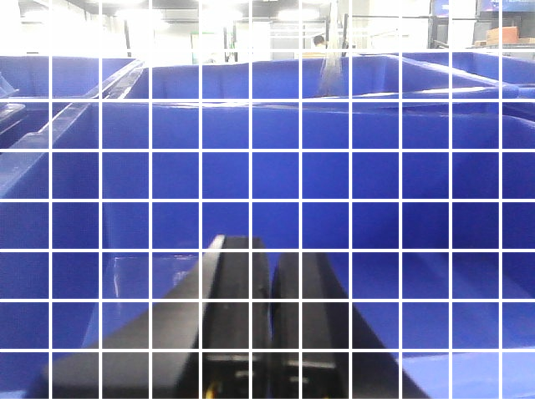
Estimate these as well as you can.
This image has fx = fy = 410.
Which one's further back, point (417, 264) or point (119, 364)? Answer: Point (417, 264).
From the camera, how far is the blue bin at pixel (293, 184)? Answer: 0.461m.
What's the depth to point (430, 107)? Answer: 0.497m.
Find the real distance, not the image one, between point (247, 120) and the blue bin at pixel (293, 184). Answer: 0.089m.
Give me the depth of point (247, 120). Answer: 0.430m.
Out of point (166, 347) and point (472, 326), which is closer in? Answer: Point (166, 347).
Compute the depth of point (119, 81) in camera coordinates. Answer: 0.597m.
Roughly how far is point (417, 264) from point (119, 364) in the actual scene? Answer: 0.476m.
